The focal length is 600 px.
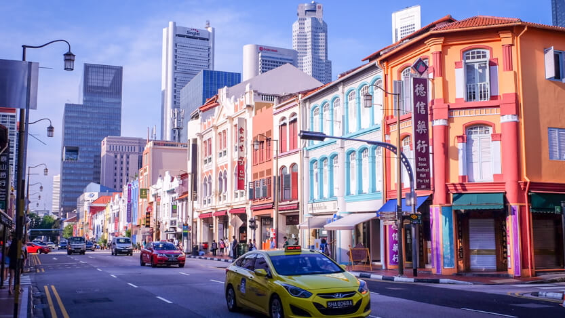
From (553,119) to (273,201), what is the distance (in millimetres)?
22160

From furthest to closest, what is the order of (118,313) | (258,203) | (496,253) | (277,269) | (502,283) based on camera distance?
1. (258,203)
2. (496,253)
3. (502,283)
4. (118,313)
5. (277,269)

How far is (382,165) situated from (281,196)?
13159 millimetres

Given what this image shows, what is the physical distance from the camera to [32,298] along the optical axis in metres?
17.4

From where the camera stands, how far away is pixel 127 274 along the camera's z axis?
88.3 ft

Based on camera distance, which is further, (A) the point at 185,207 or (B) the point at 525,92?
(A) the point at 185,207

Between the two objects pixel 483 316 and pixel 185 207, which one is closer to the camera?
pixel 483 316

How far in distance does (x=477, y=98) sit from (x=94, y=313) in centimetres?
2007

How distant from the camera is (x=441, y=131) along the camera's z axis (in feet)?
90.4

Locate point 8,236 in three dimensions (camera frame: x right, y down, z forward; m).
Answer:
(-13.88, 3.92, 30.38)

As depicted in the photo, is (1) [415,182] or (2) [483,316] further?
(1) [415,182]

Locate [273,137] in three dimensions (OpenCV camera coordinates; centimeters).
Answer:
(-66, -158, 4519)

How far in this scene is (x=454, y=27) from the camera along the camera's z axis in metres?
28.0

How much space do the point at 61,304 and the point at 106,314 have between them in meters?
3.02

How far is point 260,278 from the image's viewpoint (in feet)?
39.7

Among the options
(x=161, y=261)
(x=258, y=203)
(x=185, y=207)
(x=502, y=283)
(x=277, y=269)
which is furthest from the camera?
(x=185, y=207)

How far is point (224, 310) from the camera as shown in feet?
45.3

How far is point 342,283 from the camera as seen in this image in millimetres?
11023

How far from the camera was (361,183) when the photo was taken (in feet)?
114

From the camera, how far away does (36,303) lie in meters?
16.8

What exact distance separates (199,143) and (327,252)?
32417mm

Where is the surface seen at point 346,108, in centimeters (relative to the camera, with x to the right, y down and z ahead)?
(387, -304, 3638)

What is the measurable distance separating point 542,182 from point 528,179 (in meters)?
0.99
